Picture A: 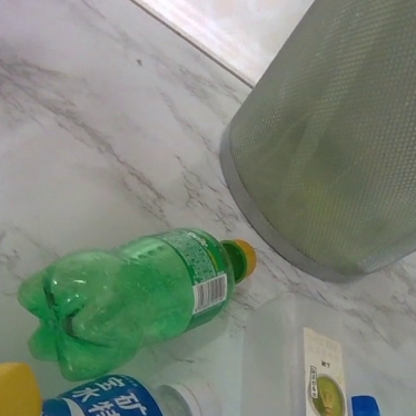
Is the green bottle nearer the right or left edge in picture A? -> Left.
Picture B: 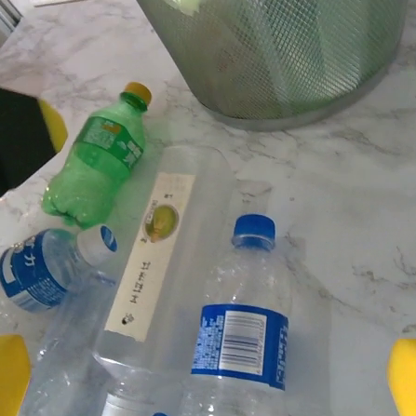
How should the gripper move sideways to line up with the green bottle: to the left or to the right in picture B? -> Left.
